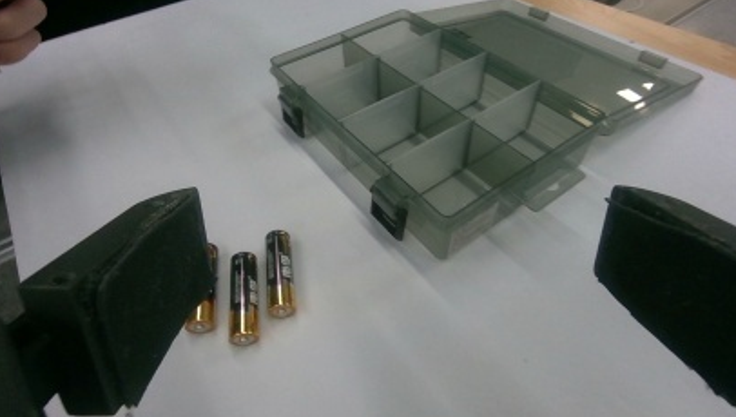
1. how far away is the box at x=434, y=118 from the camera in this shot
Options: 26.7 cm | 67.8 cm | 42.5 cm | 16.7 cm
26.7 cm
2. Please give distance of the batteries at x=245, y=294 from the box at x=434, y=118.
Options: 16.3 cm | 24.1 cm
16.3 cm
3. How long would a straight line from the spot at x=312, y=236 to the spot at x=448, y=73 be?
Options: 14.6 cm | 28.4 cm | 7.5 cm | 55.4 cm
14.6 cm
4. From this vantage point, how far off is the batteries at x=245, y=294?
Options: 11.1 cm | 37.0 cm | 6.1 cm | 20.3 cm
20.3 cm
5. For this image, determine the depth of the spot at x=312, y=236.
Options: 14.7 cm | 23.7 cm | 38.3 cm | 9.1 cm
23.7 cm
